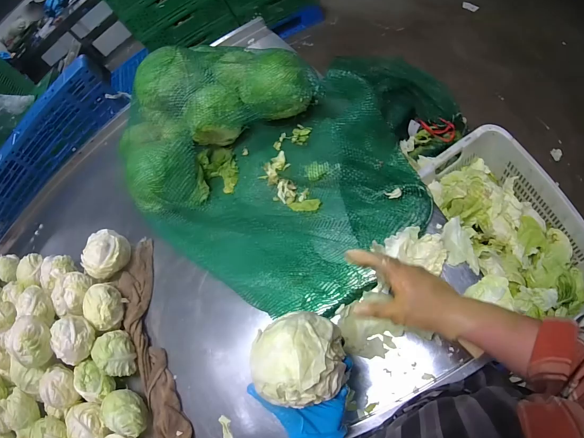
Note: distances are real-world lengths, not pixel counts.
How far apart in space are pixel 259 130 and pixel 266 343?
0.553m

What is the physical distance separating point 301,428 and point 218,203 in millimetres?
451

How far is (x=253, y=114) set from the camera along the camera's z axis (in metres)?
0.657

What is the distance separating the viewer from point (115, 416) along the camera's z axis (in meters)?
0.485

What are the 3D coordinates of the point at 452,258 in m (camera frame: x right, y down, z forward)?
(0.276, 0.063, 0.507)

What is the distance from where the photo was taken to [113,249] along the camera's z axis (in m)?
0.671

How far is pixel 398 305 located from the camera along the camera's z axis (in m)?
0.361

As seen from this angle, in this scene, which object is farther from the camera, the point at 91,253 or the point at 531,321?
the point at 91,253

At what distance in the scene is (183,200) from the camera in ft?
2.162

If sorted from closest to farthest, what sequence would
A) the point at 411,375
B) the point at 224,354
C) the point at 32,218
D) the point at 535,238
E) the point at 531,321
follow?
1. the point at 531,321
2. the point at 411,375
3. the point at 224,354
4. the point at 535,238
5. the point at 32,218

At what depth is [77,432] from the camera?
467mm

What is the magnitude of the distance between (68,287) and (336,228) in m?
0.640

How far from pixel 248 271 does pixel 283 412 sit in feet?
0.835

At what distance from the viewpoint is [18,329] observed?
1.577ft

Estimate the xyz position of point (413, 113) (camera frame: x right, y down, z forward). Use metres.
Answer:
(0.468, -0.412, 1.146)

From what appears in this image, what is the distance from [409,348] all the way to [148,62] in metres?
0.779

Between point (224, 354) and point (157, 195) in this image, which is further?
point (157, 195)

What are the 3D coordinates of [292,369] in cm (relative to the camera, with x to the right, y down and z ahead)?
(0.2, 15.5, 31.2)

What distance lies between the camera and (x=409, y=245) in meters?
0.524

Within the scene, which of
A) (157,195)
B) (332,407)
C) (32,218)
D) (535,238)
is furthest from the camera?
(32,218)

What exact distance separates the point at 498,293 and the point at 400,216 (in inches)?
8.65

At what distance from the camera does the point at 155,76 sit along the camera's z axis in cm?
62.1

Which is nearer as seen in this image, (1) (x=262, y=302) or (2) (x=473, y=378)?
(2) (x=473, y=378)
